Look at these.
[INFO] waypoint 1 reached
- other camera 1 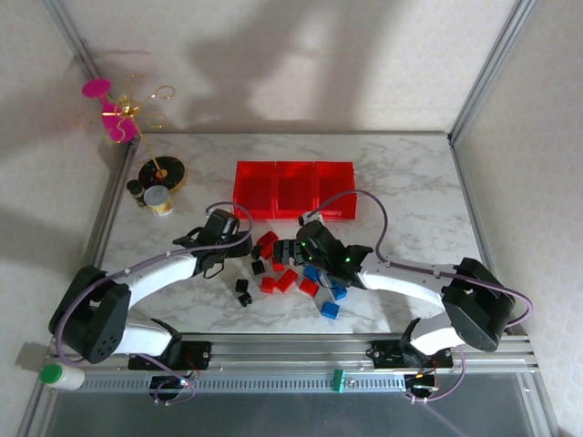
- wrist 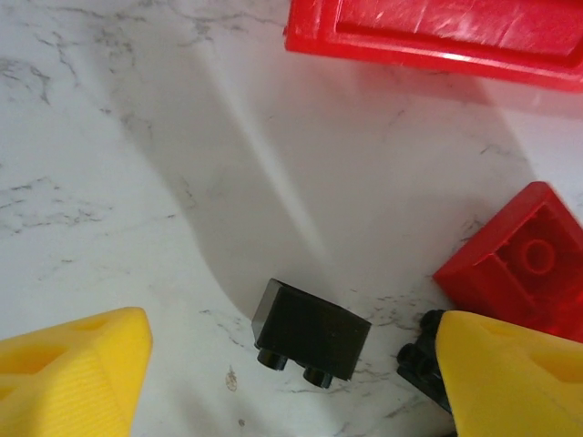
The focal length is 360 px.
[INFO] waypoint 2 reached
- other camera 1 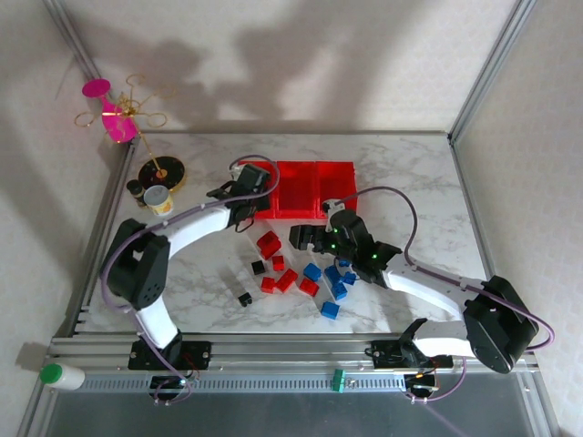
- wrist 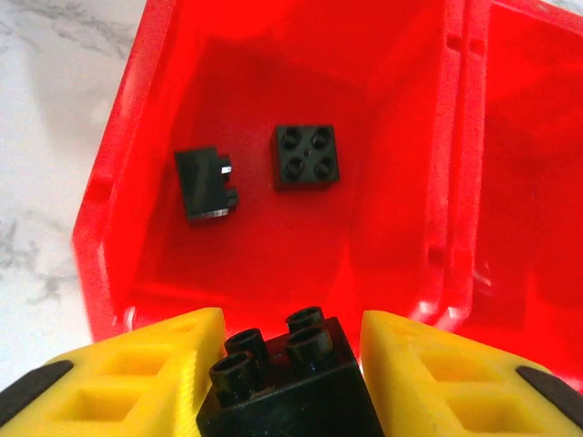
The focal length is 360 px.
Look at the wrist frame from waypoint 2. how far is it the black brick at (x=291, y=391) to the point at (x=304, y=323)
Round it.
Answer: approx. 2 cm
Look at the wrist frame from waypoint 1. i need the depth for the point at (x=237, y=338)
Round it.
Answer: approx. 13 cm
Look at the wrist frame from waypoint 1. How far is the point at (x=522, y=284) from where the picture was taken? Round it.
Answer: approx. 13 cm
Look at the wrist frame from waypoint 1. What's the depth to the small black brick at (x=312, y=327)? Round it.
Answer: approx. 11 cm
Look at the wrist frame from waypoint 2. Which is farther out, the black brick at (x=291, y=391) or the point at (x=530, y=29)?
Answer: the point at (x=530, y=29)
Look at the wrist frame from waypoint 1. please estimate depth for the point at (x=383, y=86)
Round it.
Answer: approx. 15 cm
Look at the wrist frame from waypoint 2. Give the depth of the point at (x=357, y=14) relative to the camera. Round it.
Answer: approx. 17 cm
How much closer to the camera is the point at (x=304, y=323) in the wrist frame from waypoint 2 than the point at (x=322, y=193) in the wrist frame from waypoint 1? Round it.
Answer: 6 cm
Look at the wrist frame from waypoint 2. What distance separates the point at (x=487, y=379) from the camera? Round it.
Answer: approx. 6 cm
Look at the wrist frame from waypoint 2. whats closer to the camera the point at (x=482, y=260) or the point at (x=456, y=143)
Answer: the point at (x=456, y=143)
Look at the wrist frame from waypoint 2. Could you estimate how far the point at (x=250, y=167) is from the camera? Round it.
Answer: approx. 20 cm
